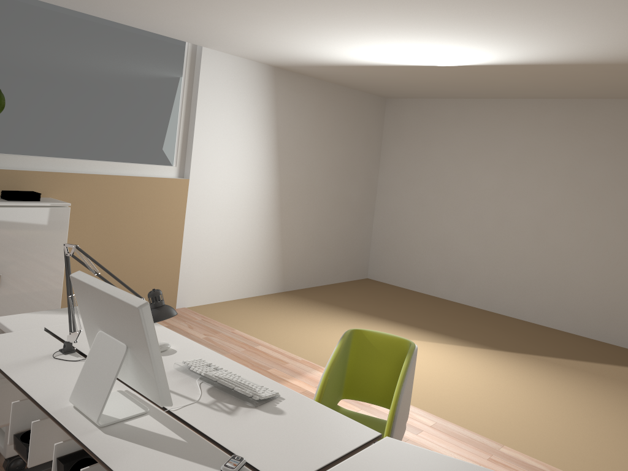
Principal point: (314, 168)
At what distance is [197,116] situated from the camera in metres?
5.38

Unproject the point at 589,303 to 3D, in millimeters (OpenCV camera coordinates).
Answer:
(3025, 1479, 5935)

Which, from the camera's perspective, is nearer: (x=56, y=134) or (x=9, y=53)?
(x=9, y=53)

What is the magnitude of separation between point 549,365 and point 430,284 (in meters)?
2.41

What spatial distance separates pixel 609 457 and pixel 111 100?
458cm

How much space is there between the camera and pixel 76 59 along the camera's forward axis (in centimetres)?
455

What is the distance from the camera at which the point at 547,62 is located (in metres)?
4.48

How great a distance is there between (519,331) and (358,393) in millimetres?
3946

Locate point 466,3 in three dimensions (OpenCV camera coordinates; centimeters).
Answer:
(90, -97, 319)

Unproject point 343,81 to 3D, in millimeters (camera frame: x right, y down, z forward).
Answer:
(366, -1076, 6637)

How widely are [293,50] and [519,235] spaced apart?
3.56 meters

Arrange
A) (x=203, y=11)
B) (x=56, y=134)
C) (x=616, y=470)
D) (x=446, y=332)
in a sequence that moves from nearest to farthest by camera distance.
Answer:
(x=616, y=470), (x=203, y=11), (x=56, y=134), (x=446, y=332)

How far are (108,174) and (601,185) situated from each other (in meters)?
5.10

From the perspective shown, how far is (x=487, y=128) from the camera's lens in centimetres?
682

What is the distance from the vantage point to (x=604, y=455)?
3302mm

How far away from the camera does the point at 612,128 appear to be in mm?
5882

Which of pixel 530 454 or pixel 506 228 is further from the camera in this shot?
pixel 506 228

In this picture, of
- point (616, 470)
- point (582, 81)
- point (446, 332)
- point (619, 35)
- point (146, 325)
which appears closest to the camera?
point (146, 325)

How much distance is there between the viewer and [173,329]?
4.77m

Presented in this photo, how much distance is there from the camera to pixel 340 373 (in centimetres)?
253

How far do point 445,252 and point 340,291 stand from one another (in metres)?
1.47

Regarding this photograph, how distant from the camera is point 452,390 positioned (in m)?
4.06

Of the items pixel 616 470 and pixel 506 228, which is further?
pixel 506 228
